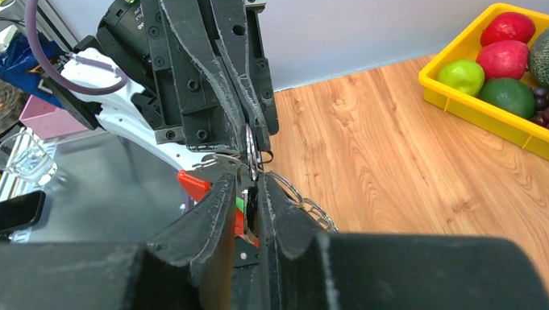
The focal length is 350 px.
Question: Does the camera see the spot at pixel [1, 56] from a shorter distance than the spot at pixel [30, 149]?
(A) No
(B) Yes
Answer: B

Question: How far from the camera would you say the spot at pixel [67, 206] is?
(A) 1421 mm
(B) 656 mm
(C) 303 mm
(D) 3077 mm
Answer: B

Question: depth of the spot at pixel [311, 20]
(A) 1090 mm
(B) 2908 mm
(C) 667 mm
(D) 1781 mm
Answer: C

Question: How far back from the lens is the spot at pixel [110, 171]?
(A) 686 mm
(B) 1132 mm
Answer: A

